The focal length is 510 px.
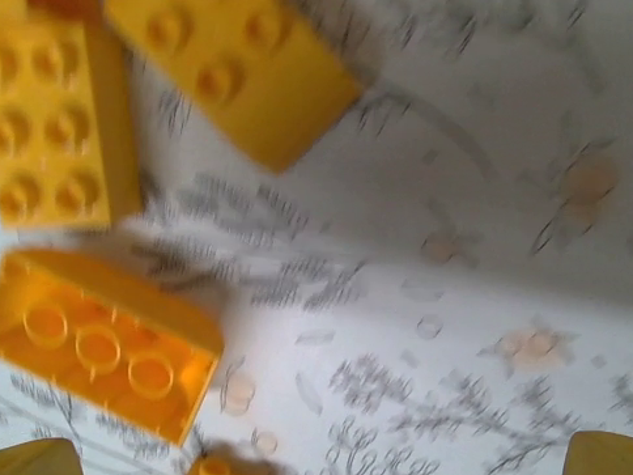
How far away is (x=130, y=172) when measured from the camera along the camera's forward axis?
0.142 m

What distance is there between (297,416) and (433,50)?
112 mm

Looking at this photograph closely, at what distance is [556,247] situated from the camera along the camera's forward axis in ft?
0.451

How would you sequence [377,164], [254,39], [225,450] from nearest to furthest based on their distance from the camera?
[254,39] → [377,164] → [225,450]

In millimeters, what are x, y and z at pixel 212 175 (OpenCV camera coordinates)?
(-29, -17, 145)

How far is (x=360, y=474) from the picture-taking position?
0.517 ft

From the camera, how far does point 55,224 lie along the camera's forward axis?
0.433 feet

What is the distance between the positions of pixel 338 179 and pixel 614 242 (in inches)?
2.98

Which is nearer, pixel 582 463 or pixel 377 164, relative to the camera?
pixel 582 463

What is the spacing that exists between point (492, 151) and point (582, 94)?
2.5cm

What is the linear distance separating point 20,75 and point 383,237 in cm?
10.1

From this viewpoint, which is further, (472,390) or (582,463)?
(472,390)

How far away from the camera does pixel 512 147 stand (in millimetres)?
134

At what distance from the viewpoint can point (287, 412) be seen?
156mm

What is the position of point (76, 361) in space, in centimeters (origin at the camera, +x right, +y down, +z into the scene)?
(-6.9, 3.6, 14.4)

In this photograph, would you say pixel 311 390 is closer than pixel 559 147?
No

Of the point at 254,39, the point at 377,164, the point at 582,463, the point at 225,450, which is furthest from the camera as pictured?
the point at 225,450

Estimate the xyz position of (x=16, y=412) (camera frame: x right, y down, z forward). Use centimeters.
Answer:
(-10.2, 5.9, 16.8)

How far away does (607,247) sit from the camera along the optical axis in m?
0.136

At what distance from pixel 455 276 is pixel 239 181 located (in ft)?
0.216

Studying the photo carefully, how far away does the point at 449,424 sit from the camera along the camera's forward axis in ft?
0.495

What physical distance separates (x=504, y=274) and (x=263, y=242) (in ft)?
0.223

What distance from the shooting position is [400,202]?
14.0 cm
